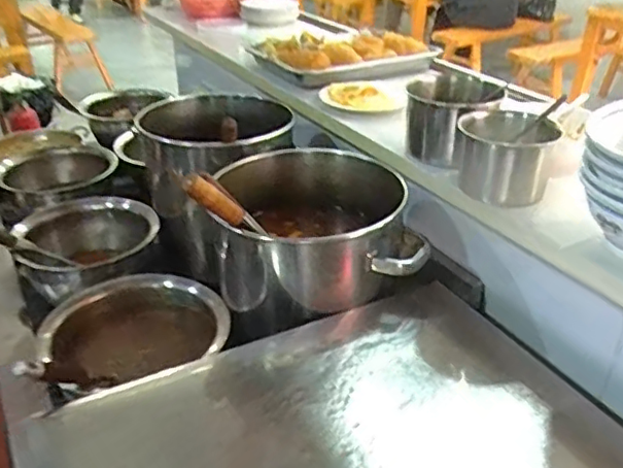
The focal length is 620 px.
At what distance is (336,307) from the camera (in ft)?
2.98

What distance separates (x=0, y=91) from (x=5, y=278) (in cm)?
158.2

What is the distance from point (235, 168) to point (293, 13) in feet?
3.31

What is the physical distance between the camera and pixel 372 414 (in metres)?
0.71

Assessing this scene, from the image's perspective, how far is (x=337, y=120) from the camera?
1137mm

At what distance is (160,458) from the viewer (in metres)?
0.67

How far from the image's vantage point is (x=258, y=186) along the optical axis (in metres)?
1.02

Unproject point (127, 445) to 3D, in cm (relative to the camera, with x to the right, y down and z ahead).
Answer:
(-20.4, 23.4, 68.1)

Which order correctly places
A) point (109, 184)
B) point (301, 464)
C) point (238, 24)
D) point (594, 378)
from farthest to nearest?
point (238, 24) > point (109, 184) > point (594, 378) > point (301, 464)

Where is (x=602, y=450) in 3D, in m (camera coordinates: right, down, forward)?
(0.335, 0.249, 0.708)

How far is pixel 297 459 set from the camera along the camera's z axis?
656 millimetres

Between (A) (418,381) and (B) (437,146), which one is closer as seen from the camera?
(A) (418,381)

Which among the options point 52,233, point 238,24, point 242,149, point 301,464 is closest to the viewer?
point 301,464

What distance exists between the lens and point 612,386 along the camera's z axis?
850 mm

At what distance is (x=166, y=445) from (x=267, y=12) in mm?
1424

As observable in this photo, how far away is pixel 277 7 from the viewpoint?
5.906 ft

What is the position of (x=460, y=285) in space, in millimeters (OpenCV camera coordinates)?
(251, 86, 1038)

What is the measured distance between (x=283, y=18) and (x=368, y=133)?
0.89 metres

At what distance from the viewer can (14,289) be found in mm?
1300

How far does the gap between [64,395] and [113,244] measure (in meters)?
0.54

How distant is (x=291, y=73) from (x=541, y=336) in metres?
0.70

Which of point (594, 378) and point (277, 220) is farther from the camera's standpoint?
point (277, 220)
